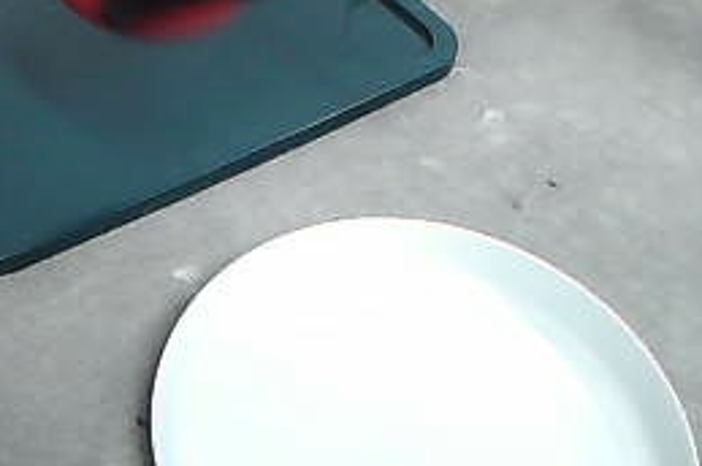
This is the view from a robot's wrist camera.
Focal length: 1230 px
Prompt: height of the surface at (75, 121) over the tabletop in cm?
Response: Its height is 0.0 centimeters.

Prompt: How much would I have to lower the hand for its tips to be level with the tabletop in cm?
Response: The tips are 25.8 centimeters up.

